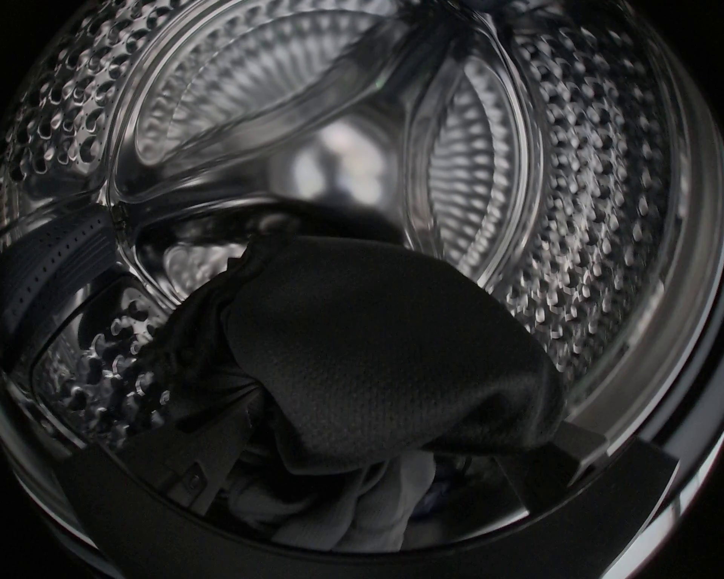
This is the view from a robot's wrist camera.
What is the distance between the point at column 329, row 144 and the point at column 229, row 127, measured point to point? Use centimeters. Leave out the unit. 7.5
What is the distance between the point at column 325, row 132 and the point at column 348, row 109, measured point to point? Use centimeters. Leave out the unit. 2.4
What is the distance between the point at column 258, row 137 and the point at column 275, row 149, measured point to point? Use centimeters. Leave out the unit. 1.5
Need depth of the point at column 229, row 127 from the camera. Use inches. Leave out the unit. 3.8
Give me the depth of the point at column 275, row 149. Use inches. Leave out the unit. 4.5
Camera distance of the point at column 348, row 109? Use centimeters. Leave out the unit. 10.5
